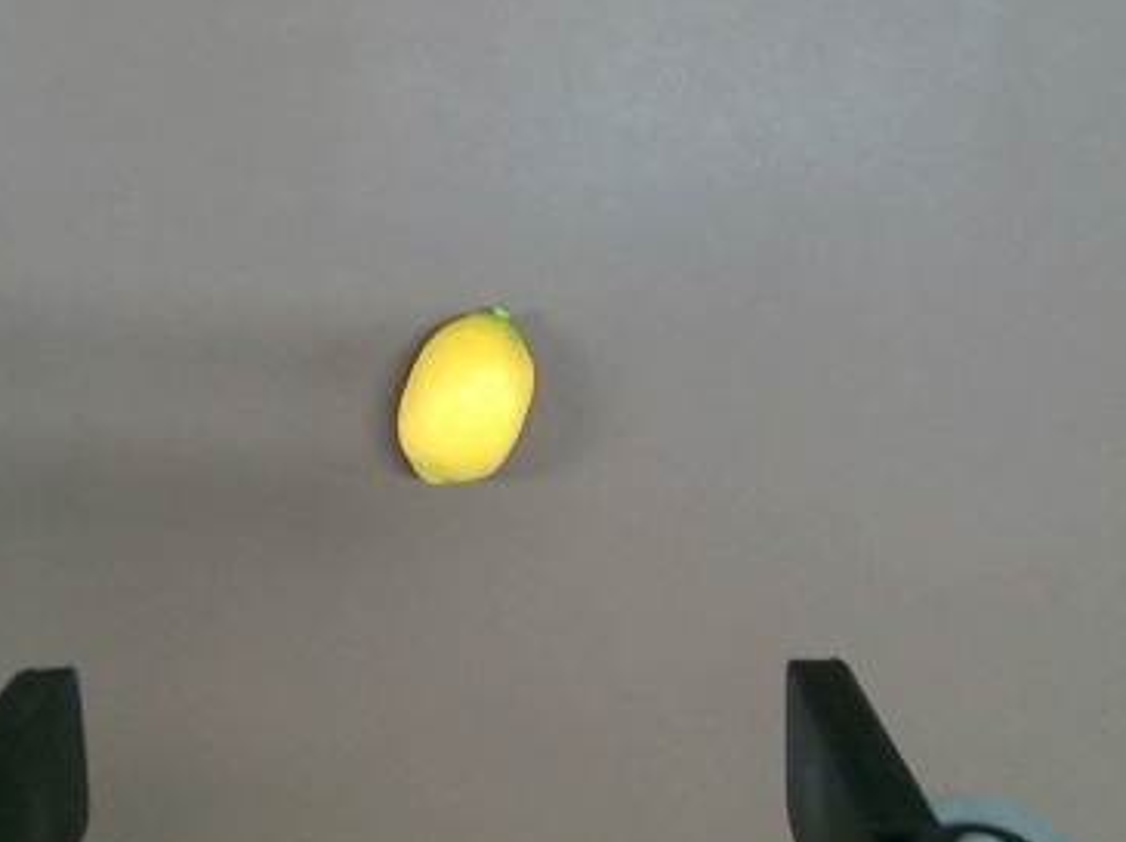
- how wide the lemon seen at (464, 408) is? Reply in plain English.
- Side to side, the width of the lemon seen at (464, 408) is about 2.5 inches.
